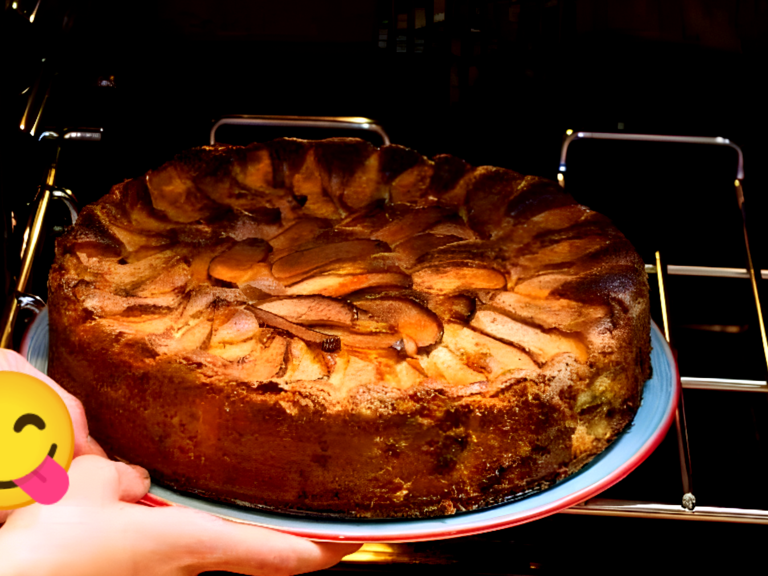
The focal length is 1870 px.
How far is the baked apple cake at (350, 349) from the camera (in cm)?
72.9
